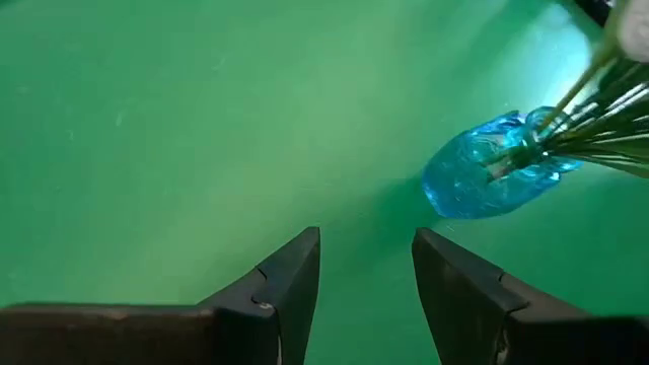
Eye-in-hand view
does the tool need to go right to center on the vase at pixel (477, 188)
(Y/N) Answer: Y
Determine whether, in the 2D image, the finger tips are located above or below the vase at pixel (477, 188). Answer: below
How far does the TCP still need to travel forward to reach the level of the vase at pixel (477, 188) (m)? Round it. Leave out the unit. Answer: 0.14
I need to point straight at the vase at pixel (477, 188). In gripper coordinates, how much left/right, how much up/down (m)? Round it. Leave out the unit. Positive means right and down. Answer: 0.10, 0.03
